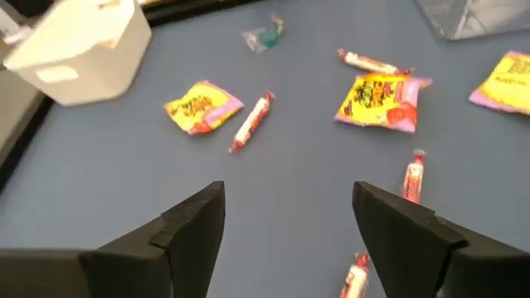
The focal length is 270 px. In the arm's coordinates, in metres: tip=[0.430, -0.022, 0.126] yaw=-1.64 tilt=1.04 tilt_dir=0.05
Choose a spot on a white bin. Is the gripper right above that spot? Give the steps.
White bin: pixel (78, 58)
Spot straight below the gripper: (314, 276)
Gap right in the image ~ -0.264 m
Gap up in the image ~ 0.253 m
Image right, in the arm's axes = (cos(yaw), sin(yaw)) = (cos(-1.64), sin(-1.64)) = (-0.069, -0.998)
Image up, in the arm's axes = (-sin(yaw), cos(yaw)) = (0.998, -0.069)
Move = gap right * image right + gap up * image up = -0.264 * (-0.069, -0.998) + 0.253 * (0.998, -0.069) = (0.271, 0.246) m
Target = tip + move = (0.430, -0.022) + (0.271, 0.246) = (0.701, 0.224) m
Distance to move = sqrt(0.271**2 + 0.246**2) = 0.366 m
Lined up (within 0.02 m)? 0.366 >= 0.02, so no
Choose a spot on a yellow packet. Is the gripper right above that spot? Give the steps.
Yellow packet: pixel (199, 112)
Spot straight below the gripper: (314, 276)
Gap right in the image ~ -0.114 m
Gap up in the image ~ 0.187 m
Image right, in the arm's axes = (cos(yaw), sin(yaw)) = (cos(-1.64), sin(-1.64)) = (-0.069, -0.998)
Image up, in the arm's axes = (-sin(yaw), cos(yaw)) = (0.998, -0.069)
Move = gap right * image right + gap up * image up = -0.114 * (-0.069, -0.998) + 0.187 * (0.998, -0.069) = (0.194, 0.101) m
Target = tip + move = (0.430, -0.022) + (0.194, 0.101) = (0.624, 0.079) m
Distance to move = sqrt(0.194**2 + 0.101**2) = 0.219 m
Lined up (within 0.02 m)? 0.219 >= 0.02, so no
